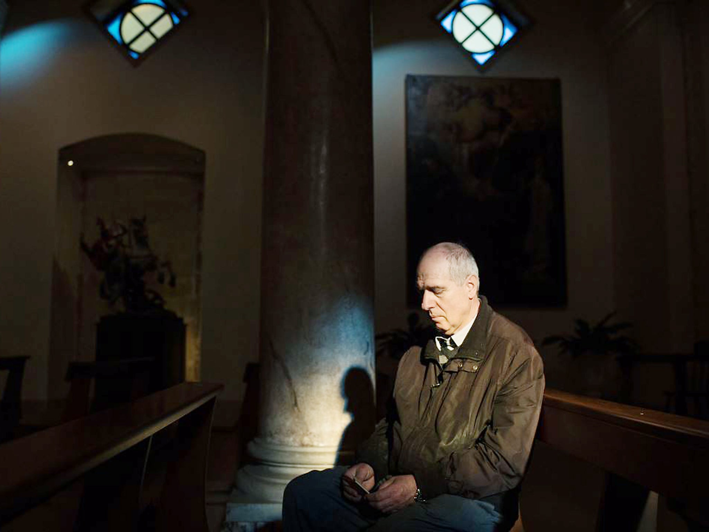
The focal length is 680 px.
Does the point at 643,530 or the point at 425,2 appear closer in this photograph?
the point at 643,530

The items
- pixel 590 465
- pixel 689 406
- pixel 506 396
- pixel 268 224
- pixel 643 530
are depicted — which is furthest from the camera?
pixel 689 406

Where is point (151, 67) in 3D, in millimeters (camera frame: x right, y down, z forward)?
(-2861, -2808, 9562)

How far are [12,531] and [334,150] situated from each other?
8.44 feet

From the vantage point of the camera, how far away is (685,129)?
8477 mm

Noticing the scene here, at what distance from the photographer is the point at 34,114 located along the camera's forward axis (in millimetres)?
9367

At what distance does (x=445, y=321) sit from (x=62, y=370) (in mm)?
8892

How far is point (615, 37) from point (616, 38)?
0.9 inches

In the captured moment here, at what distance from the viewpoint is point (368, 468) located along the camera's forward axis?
2436mm

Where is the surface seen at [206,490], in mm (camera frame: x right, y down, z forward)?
(-925, 1406, 4242)

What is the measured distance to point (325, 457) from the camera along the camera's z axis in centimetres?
343

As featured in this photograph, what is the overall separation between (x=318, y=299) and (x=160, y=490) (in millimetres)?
1763

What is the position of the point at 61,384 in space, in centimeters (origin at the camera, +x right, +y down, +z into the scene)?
(-420, 171, 972)

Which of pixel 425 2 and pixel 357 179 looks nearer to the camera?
pixel 357 179

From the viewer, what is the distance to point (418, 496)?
220 cm

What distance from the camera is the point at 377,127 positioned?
9.46 meters

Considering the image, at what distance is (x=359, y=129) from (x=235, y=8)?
22.5 ft

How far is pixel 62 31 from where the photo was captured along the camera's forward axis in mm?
9516

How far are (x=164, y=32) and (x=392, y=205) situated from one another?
4.11 m

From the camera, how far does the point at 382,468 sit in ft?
8.14

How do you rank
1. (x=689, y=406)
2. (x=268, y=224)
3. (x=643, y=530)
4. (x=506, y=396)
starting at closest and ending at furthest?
(x=643, y=530), (x=506, y=396), (x=268, y=224), (x=689, y=406)

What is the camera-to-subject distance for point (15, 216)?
9.28 meters

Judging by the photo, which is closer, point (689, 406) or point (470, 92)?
point (689, 406)
